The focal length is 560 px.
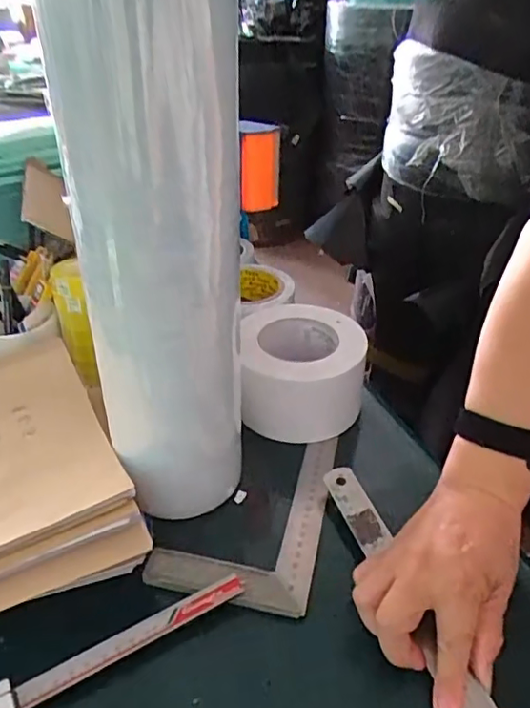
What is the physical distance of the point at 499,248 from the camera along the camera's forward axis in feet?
3.566

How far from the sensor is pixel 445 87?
102.8 centimetres

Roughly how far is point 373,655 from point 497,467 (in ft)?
0.509

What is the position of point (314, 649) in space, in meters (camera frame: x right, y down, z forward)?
(0.034, 0.206, 0.394)

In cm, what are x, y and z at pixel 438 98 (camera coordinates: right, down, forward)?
(31.9, -47.0, 104.1)

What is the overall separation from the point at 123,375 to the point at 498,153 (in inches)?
34.81

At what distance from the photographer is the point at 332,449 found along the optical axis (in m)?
0.536

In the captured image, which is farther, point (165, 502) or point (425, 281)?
point (425, 281)

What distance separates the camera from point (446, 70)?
1.019m

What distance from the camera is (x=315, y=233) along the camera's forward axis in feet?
4.389

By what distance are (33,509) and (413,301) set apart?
0.924 m

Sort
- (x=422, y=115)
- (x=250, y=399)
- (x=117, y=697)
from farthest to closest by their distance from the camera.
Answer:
(x=422, y=115), (x=250, y=399), (x=117, y=697)

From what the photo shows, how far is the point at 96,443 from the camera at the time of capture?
1.499 ft

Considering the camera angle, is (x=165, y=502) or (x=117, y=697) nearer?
(x=117, y=697)

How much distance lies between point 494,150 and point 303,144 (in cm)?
122.2

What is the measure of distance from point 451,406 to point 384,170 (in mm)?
551

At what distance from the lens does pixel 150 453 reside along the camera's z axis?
453mm

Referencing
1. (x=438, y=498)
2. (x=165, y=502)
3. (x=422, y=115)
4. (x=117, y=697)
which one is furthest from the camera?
(x=422, y=115)

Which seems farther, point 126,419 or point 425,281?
point 425,281

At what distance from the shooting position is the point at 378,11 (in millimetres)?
2153

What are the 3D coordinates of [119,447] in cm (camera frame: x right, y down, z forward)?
(-11.4, 7.3, 44.1)

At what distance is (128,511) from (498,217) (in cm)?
94.0

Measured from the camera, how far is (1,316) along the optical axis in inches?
23.91
